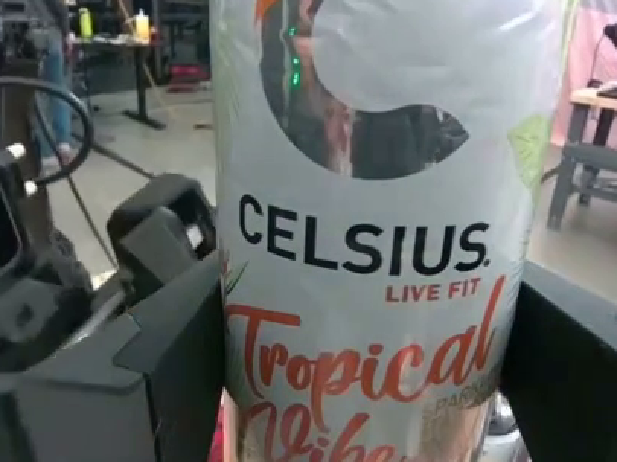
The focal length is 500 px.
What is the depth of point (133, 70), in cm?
470.2
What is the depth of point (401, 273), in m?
0.068
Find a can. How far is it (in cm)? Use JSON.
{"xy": [383, 145], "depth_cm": 6.2}
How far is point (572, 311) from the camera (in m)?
0.075
